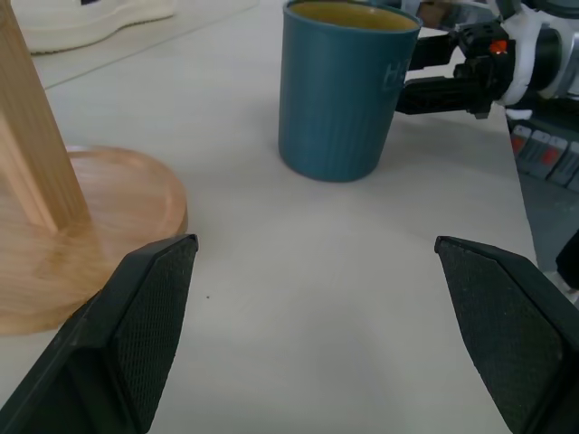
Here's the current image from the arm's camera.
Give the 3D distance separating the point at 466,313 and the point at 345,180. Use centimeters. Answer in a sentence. The point at 466,313 and the point at 345,180 sit about 16 centimetres from each other.
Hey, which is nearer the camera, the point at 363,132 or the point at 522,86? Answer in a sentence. Out of the point at 363,132 and the point at 522,86, closest to the camera is the point at 363,132.
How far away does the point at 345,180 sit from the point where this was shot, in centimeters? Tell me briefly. The camera depth at the point at 345,180 is 24 centimetres.
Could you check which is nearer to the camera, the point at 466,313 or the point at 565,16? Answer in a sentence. Comparing how far the point at 466,313 and the point at 565,16 are from the camera, the nearer is the point at 466,313.
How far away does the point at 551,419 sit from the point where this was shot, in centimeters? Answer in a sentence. The image puts the point at 551,419 at a depth of 6 centimetres.
